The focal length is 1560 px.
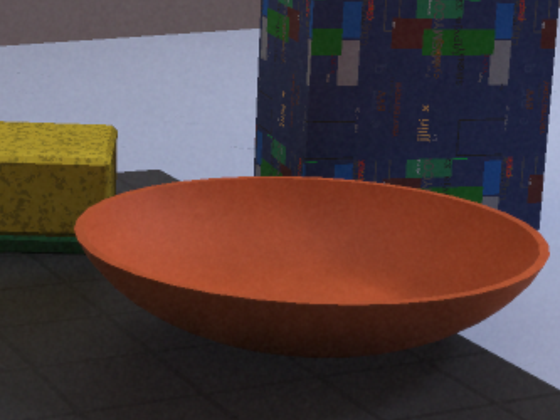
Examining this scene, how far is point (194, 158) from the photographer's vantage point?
0.70m

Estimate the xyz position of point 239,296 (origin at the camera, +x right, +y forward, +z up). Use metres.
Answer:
(-0.011, 0.409, -0.023)

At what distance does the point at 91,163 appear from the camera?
53.3 cm

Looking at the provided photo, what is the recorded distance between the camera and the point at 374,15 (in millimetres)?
559

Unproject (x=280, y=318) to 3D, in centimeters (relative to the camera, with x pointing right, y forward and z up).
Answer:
(0.0, 41.1, -2.9)

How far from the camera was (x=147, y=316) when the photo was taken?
480 mm

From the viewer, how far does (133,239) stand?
0.50m

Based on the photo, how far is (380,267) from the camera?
0.52 meters

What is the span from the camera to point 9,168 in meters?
0.53

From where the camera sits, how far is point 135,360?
44.2 centimetres

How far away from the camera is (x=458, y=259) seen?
507 mm

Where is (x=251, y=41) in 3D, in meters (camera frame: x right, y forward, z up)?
(-0.019, 1.055, 0.115)
